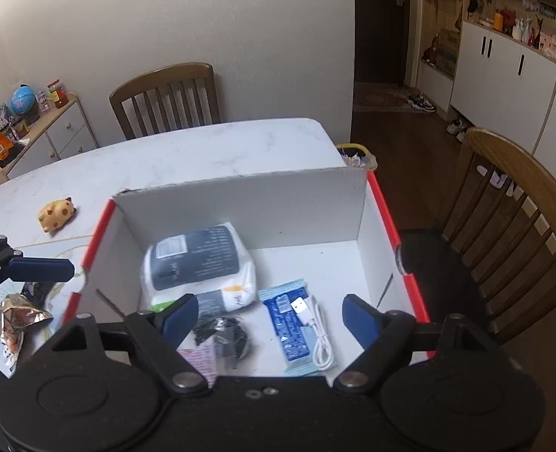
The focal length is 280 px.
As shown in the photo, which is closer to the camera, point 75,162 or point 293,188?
point 293,188

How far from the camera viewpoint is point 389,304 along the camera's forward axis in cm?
22.8

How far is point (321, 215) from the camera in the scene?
1.019 ft

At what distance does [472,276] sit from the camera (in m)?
0.64

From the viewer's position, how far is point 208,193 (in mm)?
282

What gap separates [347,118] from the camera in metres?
1.28

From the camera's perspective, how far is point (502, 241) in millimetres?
1167

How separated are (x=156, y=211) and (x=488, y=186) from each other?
1.98m

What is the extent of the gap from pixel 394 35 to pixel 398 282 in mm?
3012

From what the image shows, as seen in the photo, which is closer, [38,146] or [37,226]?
[37,226]

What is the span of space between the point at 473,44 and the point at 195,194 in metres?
2.35

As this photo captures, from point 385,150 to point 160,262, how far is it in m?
1.87

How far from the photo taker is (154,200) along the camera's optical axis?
0.28 m

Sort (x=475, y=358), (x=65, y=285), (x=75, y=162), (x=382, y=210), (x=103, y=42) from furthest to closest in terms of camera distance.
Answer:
(x=103, y=42), (x=75, y=162), (x=65, y=285), (x=382, y=210), (x=475, y=358)

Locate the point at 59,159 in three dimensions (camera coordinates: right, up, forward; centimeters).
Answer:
(-91.9, 28.9, 90.2)

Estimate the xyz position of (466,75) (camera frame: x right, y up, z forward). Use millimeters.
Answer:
(1498, 1203, 1623)

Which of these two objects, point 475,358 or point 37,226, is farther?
point 37,226

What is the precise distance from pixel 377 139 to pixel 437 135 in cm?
58.7

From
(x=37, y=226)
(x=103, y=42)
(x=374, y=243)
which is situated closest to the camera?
(x=374, y=243)

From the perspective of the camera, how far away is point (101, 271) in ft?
0.77

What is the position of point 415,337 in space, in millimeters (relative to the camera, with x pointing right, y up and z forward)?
(48, -38, 84)

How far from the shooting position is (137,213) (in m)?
0.29

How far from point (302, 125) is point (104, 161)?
0.45 m
